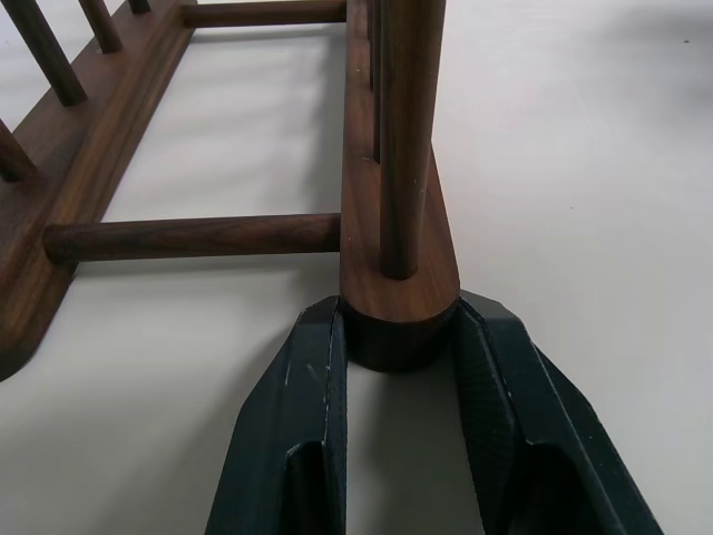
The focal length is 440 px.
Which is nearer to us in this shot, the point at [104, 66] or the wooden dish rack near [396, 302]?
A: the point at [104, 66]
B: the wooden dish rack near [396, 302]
B
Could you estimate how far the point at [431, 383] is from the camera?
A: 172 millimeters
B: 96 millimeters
B
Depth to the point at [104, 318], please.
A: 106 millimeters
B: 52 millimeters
A
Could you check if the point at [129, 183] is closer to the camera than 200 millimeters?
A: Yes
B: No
A
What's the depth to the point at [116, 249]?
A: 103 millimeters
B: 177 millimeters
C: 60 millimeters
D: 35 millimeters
A
